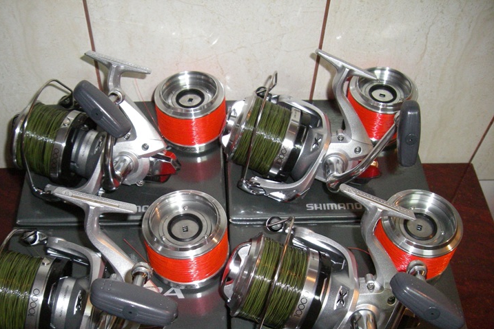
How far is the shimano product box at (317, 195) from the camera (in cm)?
68.0
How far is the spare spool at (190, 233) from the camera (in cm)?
53.3
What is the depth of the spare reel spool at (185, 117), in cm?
62.3
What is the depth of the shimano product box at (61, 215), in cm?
67.7
